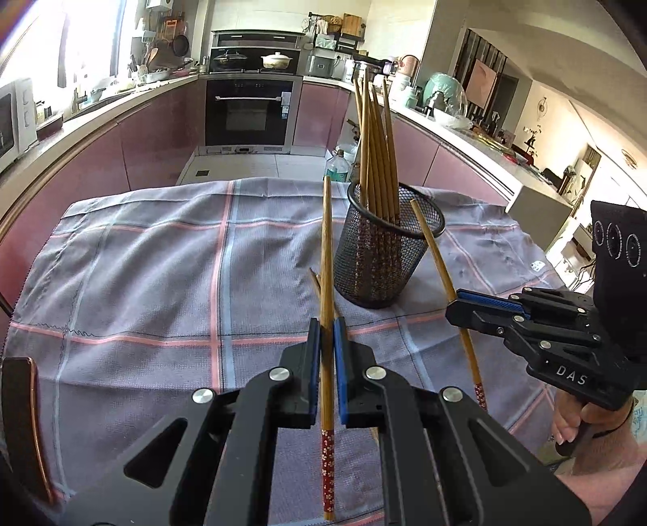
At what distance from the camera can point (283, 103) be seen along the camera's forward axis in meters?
1.840

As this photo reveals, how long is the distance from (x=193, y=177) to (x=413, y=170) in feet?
5.203

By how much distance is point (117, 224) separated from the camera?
0.231 metres

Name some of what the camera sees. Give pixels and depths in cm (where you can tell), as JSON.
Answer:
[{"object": "black mesh cup", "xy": [383, 250]}, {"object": "bottle", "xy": [337, 168], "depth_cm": 168.9}, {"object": "oven", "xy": [248, 114], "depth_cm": 184.4}]

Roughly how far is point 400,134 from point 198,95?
1.699 m

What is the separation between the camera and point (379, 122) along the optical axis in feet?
0.677

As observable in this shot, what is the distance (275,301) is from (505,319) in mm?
186

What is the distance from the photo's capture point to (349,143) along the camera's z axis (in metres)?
1.849

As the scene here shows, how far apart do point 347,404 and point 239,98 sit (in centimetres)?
226.1

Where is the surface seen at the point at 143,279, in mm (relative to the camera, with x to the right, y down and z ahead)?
(-180, 18, 198)

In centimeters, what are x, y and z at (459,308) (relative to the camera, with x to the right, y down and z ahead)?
(8.6, 3.0, 14.2)

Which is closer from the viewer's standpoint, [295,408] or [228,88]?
[295,408]

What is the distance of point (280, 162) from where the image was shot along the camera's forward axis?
81.56 inches

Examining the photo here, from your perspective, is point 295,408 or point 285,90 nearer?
point 295,408

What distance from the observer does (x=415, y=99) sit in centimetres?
120.4

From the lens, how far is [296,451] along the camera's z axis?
135 millimetres

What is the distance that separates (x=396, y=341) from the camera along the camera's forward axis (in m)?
0.217

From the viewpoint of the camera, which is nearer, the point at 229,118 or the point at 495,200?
the point at 495,200
